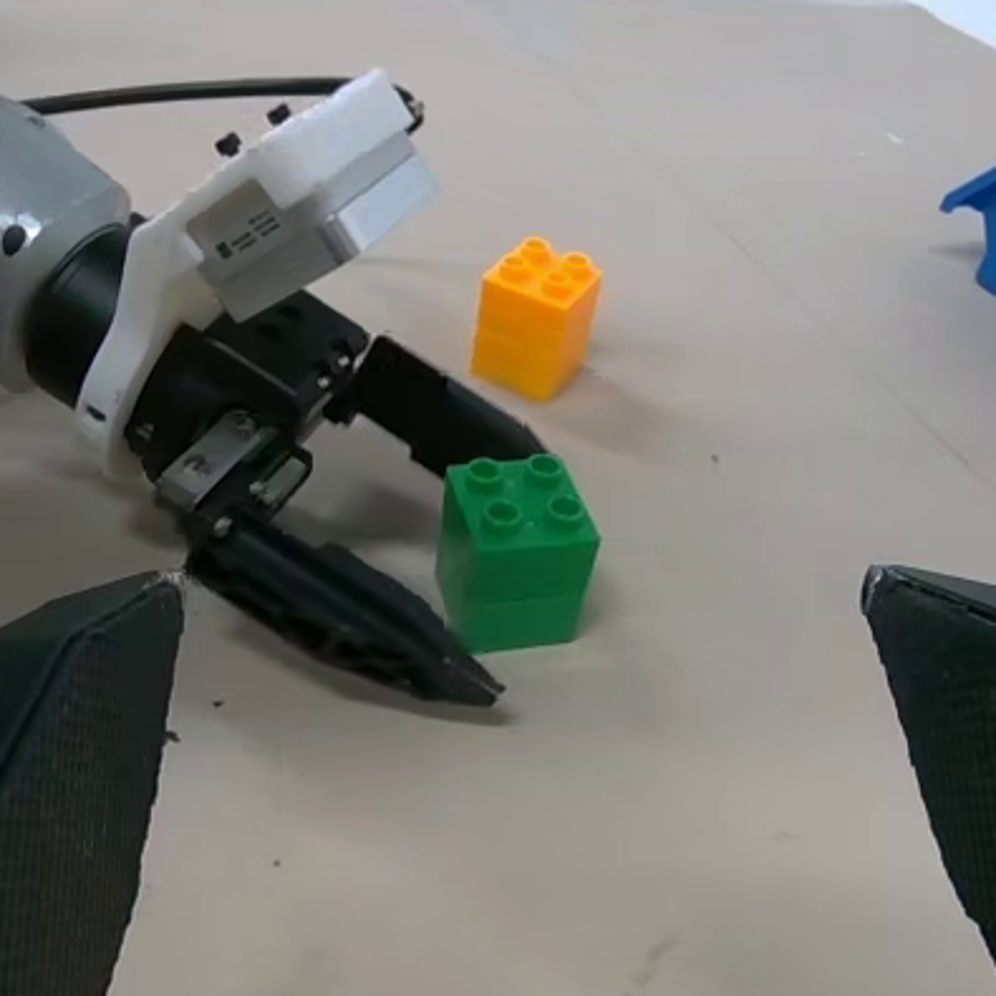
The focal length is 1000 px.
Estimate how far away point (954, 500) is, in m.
0.32
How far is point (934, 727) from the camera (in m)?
0.09
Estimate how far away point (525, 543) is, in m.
0.23
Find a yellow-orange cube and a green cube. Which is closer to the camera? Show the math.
Yellow-orange cube: pixel (540, 311), depth ≈ 31.0 cm
Green cube: pixel (518, 550), depth ≈ 22.4 cm
Comparison: 22.4 < 31.0
Closer to the camera: green cube
